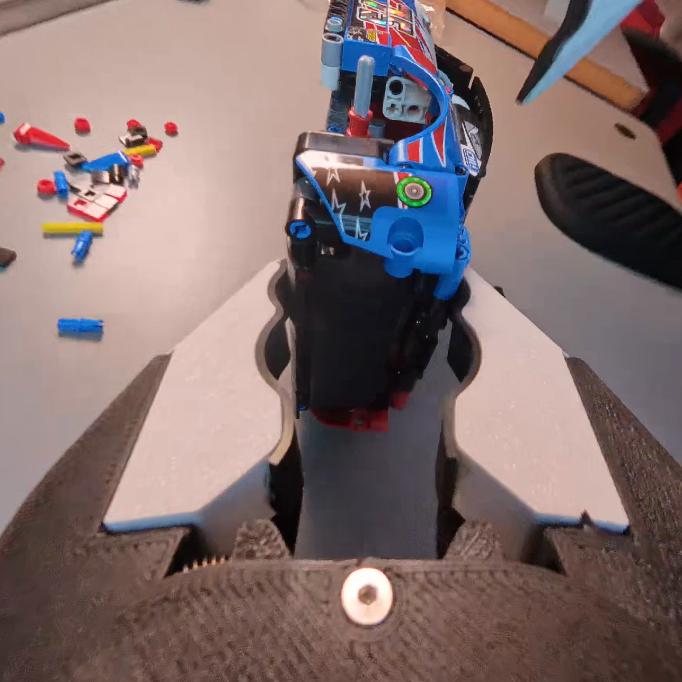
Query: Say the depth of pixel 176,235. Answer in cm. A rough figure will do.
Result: About 23 cm
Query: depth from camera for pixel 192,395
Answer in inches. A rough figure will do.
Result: About 3 in
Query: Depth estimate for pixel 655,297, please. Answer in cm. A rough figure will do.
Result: About 35 cm
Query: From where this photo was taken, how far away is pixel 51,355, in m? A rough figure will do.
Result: About 0.18 m
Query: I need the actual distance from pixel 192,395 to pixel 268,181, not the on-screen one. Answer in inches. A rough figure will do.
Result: About 8 in
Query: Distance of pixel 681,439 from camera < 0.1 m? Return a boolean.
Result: False
